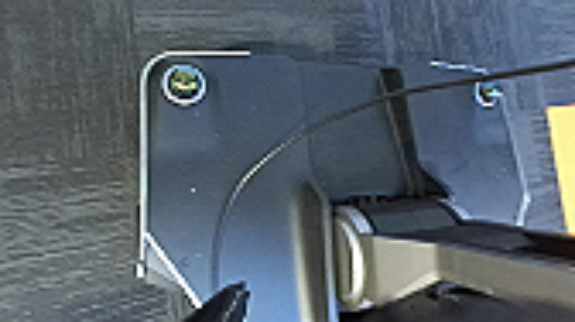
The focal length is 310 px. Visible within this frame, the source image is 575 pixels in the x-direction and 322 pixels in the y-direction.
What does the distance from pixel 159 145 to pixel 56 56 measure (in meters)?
0.41

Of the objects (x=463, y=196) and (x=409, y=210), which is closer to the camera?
(x=409, y=210)

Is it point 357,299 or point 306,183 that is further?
point 306,183

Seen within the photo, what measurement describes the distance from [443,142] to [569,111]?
34.47 inches

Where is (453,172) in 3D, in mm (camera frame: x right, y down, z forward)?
(290, 6, 523)

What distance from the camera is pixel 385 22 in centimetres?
86.0

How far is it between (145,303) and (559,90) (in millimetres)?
1448

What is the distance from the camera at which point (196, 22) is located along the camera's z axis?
70.1 centimetres

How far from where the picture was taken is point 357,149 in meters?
0.51

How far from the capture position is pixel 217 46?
0.71 m

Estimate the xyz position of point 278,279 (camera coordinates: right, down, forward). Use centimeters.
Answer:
(-0.6, 14.4, 40.2)

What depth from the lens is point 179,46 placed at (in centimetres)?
68.4

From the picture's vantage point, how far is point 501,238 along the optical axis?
0.961ft

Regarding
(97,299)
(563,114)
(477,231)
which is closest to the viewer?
(477,231)

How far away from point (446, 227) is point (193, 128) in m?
0.34

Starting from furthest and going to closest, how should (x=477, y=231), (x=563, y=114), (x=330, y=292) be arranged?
(x=563, y=114) → (x=330, y=292) → (x=477, y=231)

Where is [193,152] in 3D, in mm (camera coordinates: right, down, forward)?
(-119, -23, 407)

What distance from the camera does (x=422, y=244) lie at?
281 millimetres

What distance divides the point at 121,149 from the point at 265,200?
388 mm

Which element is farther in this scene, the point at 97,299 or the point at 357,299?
the point at 97,299

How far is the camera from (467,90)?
0.57 meters

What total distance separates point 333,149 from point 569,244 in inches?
12.09

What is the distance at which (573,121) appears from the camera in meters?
1.04
